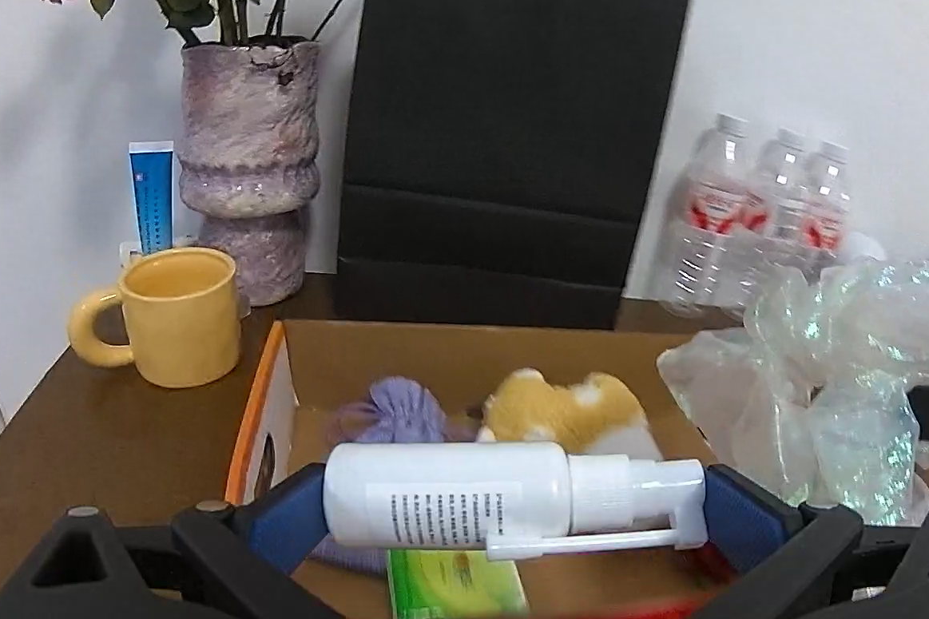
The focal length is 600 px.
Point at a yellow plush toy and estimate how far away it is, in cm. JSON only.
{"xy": [526, 410], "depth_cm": 36.7}
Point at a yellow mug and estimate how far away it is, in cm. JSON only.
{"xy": [172, 352], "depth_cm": 38.0}
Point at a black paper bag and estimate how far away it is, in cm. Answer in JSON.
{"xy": [509, 103], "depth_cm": 44.1}
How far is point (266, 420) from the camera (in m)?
0.304
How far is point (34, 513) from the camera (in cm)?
25.9
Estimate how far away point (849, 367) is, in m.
0.190
